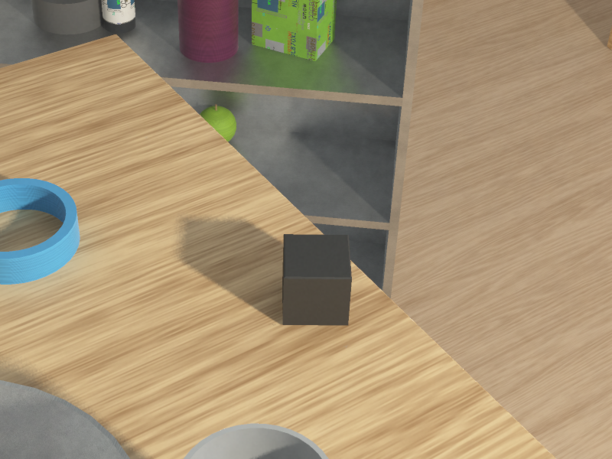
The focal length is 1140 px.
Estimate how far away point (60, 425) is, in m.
0.667
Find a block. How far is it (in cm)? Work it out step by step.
Location: (316, 280)
Edge pixels: (316, 324), (317, 234)
Apparent size = √((317 - 316)² + (324 - 234)²) = 90 px
Physical size ≈ 6.1 cm
Depth = focal length × physical size / apparent size = 1140 × 6.1 / 90 = 77.3 cm
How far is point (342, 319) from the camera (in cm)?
78.0
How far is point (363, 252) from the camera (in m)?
1.920
